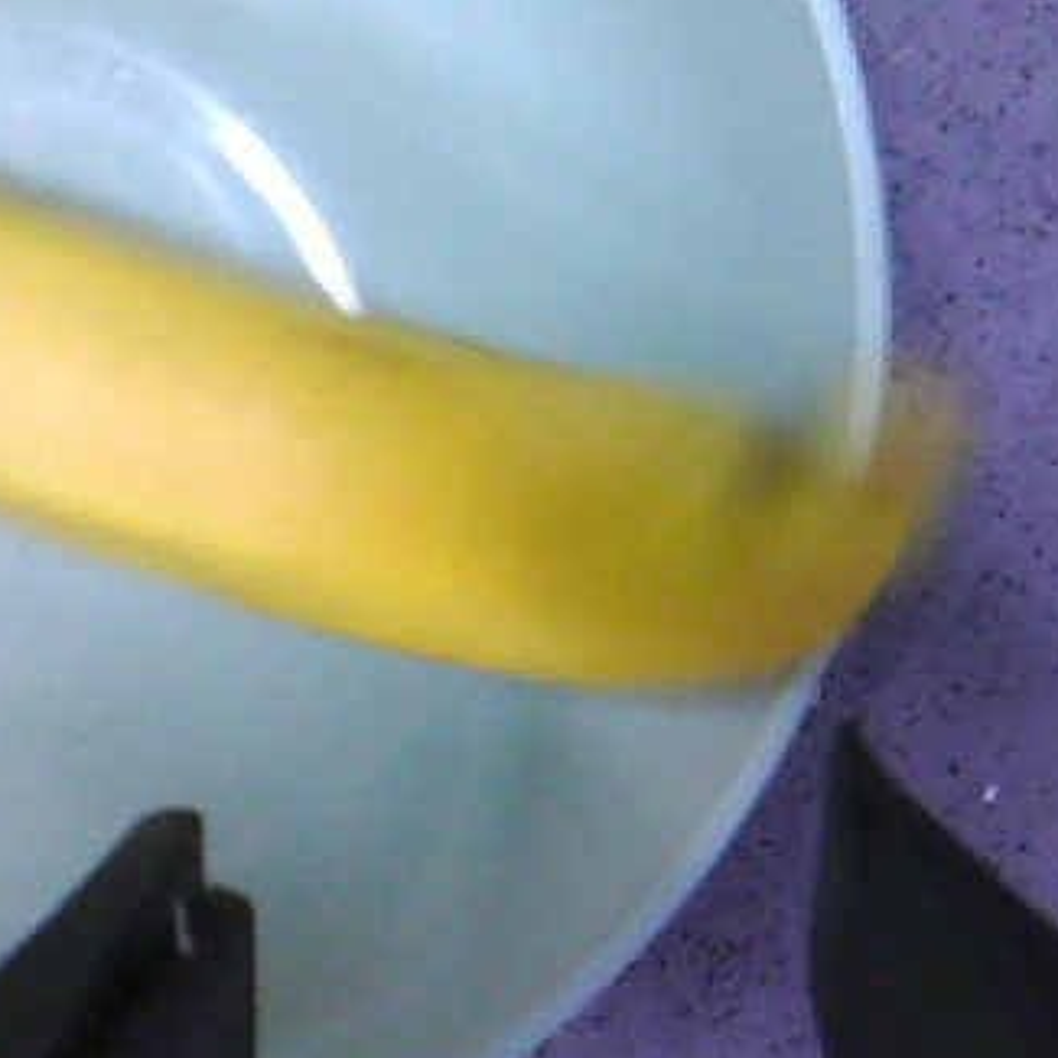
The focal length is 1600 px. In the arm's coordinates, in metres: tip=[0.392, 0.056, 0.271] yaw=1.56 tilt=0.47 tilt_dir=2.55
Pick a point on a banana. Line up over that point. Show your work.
Banana: pixel (362, 476)
Spot straight below the gripper: (316, 733)
Error right in the picture ≈ 0.000 m
Error up in the picture ≈ 0.035 m
Picture right, in the arm's axes = (cos(yaw), sin(yaw)) = (cos(1.56), sin(1.56)) = (0.011, 1.000)
Picture up, in the arm's axes = (-sin(yaw), cos(yaw)) = (-1.000, 0.011)
Move = error right × picture right + error up × picture up = 0.000 × (0.011, 1.000) + 0.035 × (-1.000, 0.011) = (-0.035, 0.000) m
New position = tip + move = (0.392, 0.056) + (-0.035, 0.000) = (0.357, 0.056) m
Distance to move = √((-0.035)² + 0.000²) = 0.035 m
Already lined up (within 0.02 m)? 0.035 ≥ 0.02, so no
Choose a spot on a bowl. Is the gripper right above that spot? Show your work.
Bowl: pixel (457, 30)
Spot straight below the gripper: (316, 733)
Error right in the picture ≈ 0.021 m
Error up in the picture ≈ 0.100 m
Picture right, in the arm's axes = (cos(yaw), sin(yaw)) = (cos(1.56), sin(1.56)) = (0.011, 1.000)
Picture up, in the arm's axes = (-sin(yaw), cos(yaw)) = (-1.000, 0.011)
Move = error right × picture right + error up × picture up = 0.021 × (0.011, 1.000) + 0.100 × (-1.000, 0.011) = (-0.100, 0.022) m
New position = tip + move = (0.392, 0.056) + (-0.100, 0.022) = (0.292, 0.078) m
Distance to move = √((-0.100)² + 0.022²) = 0.102 m
Lined up (within 0.02 m)? 0.102 ≥ 0.02, so no
